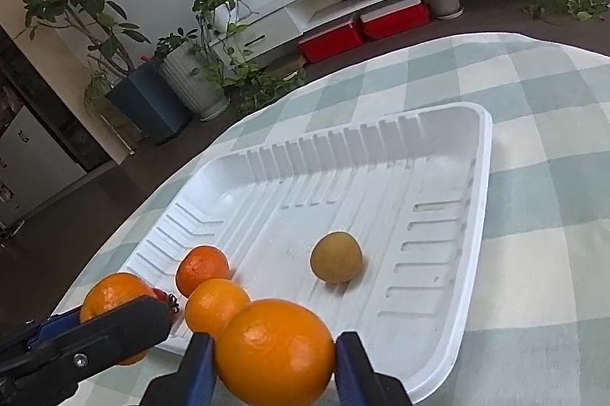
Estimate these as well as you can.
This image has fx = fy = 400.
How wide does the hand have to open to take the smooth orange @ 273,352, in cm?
about 3.4 centimeters
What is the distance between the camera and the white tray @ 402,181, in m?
about 0.255 meters
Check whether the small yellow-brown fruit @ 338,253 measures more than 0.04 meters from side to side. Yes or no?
no
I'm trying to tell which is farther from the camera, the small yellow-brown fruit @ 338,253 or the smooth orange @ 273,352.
the small yellow-brown fruit
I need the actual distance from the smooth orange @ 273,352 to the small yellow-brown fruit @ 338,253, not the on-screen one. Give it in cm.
about 11.0 centimeters
